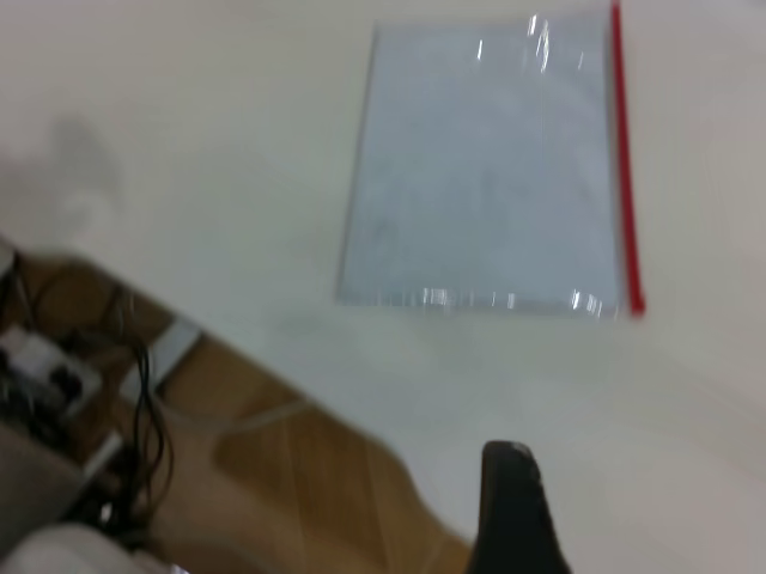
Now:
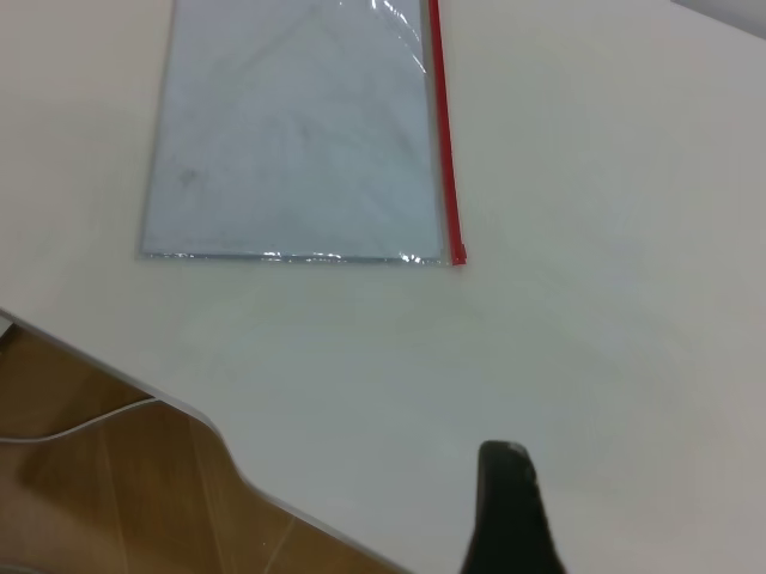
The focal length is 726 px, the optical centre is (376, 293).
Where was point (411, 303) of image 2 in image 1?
[587, 352]
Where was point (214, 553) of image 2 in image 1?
[380, 544]
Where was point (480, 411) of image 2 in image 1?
[656, 465]
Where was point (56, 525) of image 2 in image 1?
[243, 504]
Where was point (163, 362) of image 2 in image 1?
[359, 398]
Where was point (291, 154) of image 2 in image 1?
[474, 204]
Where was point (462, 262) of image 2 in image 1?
[642, 309]
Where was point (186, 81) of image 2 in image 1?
[380, 135]
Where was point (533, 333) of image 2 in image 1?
[713, 388]
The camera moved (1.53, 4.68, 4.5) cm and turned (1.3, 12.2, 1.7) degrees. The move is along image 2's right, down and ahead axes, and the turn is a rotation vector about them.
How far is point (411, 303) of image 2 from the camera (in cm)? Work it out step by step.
Match in image 1: (587, 352)
Lens distortion: small
Corrected for the turn = (587, 352) rotated by (-1.3, -12.2, -1.7) degrees = (429, 362)
Disparity in y = 362 - 303 = 59 px
Pixels from centre = 362 - 293 = 69 px
Depth = (focal length × move down - pixels from centre × move ahead) / disparity = (726 × 4.68 - 69 × 4.5) / 59 = (3397.68 - 310.5) / 59 = 3087.18 / 59 = 52.3 cm
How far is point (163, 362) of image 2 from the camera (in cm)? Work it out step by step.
Match in image 1: (359, 398)
Lens distortion: small
Corrected for the turn = (359, 398) rotated by (-1.3, -12.2, -1.7) degrees = (204, 421)
Disparity in y = 421 - 362 = 59 px
Pixels from centre = 421 - 293 = 128 px
Depth = (focal length × move down - pixels from centre × move ahead) / disparity = (726 × 4.68 - 128 × 4.5) / 59 = (3397.68 - 576) / 59 = 2821.68 / 59 = 47.8 cm
